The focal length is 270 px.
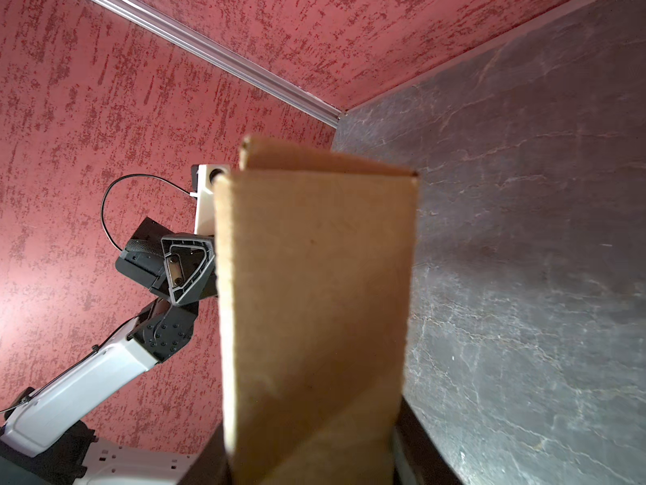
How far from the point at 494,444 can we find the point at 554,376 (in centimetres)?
7.9

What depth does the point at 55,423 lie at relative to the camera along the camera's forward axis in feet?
1.073

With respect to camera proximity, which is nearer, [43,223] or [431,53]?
[431,53]

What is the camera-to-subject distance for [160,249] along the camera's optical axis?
33.3 cm

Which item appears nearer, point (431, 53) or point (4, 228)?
point (431, 53)

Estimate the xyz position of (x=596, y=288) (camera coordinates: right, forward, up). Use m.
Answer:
(0.206, 0.213, -0.032)

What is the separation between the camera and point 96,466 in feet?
1.217

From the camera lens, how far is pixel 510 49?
12.74 inches

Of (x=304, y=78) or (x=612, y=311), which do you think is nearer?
(x=612, y=311)

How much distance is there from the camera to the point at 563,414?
214 millimetres

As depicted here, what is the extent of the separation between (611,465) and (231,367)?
27.1cm

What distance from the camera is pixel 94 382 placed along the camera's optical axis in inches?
13.23

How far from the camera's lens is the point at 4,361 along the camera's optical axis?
0.573m

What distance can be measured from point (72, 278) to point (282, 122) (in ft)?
2.000

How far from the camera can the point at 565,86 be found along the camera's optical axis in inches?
10.37

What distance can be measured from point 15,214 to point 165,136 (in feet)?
1.090

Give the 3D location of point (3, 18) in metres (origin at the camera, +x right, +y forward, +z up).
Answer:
(-0.611, 0.485, 0.399)

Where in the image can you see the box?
(316, 294)
